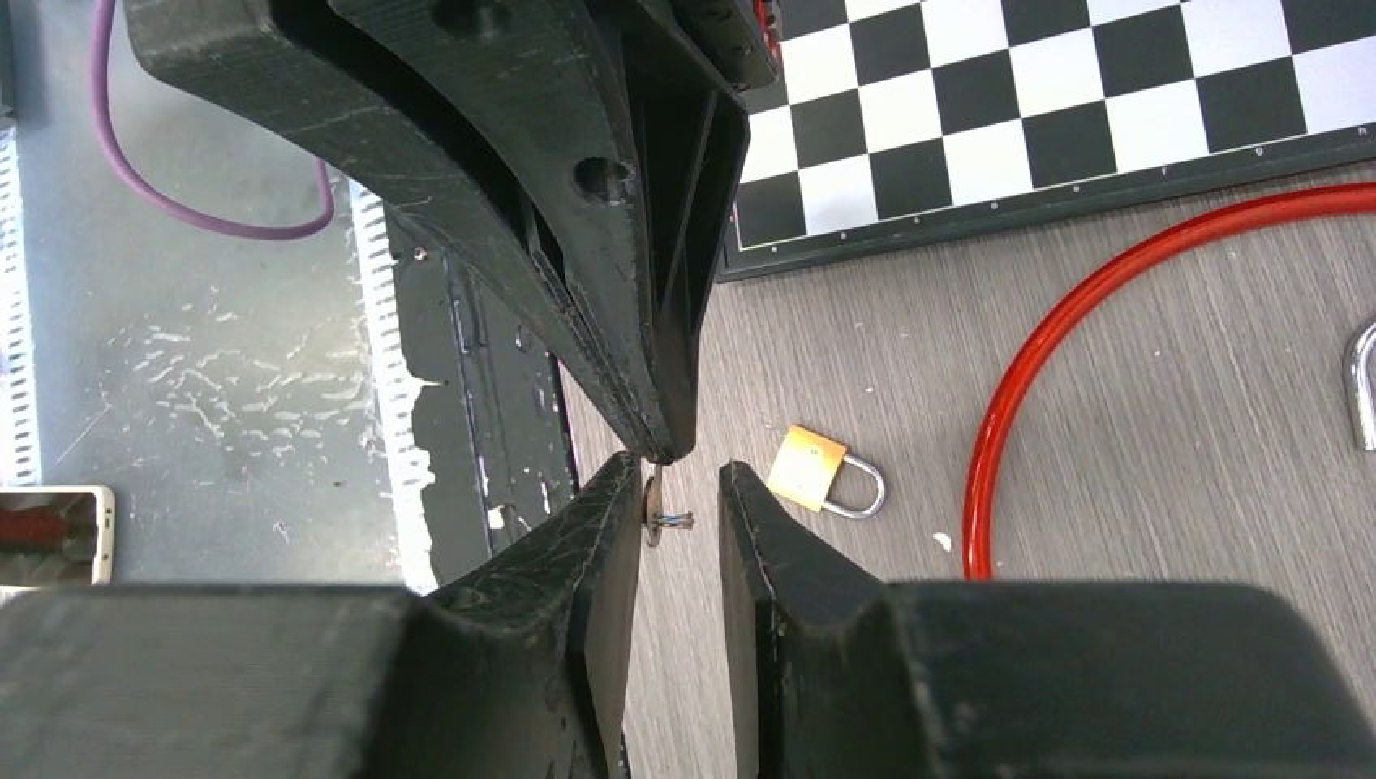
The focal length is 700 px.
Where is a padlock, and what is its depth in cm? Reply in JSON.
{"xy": [810, 458], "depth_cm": 35.8}
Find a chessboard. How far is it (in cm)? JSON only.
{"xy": [963, 117], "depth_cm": 33.7}
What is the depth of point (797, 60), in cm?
36.4
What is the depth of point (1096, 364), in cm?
33.0
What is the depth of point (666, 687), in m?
0.386
